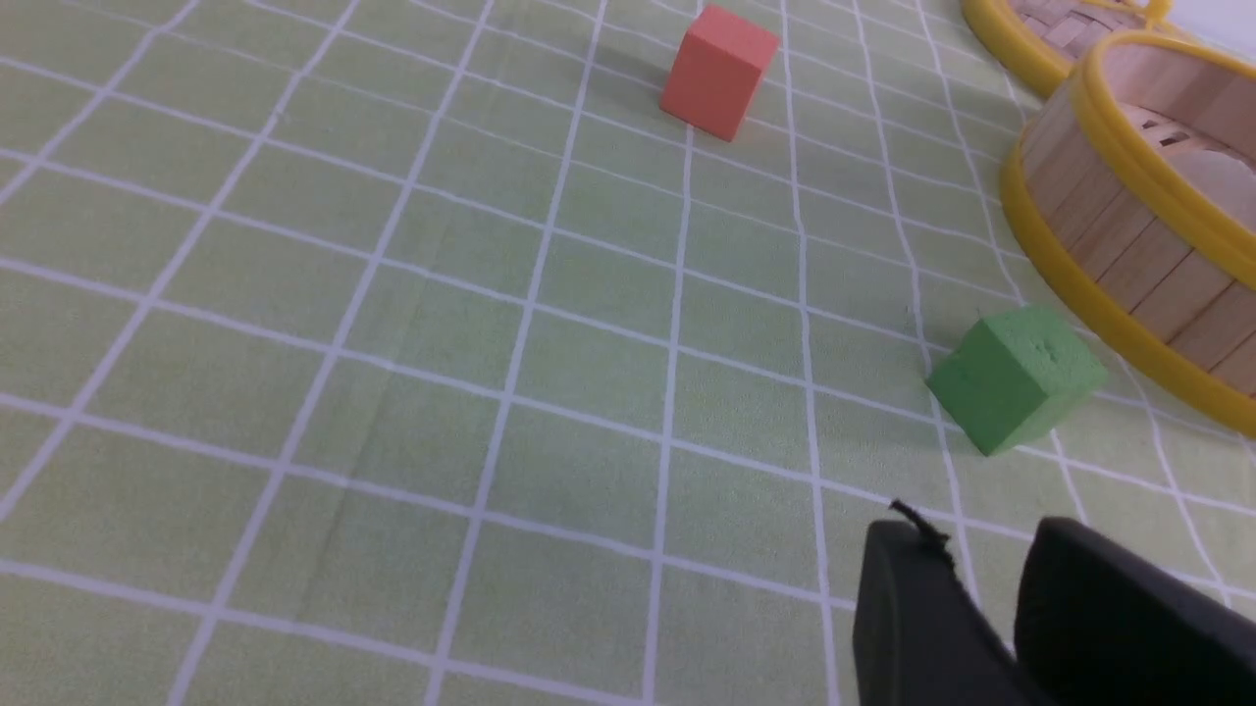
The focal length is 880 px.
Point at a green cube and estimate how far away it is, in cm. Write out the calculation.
Location: (1022, 371)
Edges: (958, 424), (1070, 327)
Apparent size = √((1070 − 958)² + (424 − 327)²) = 148 px
True size ≈ 4.9 cm
Distance = focal length × true size ÷ apparent size = 880 × 4.9 ÷ 148 = 29.1 cm
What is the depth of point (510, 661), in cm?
20.1
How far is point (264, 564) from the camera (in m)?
0.20
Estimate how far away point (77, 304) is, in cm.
22.8
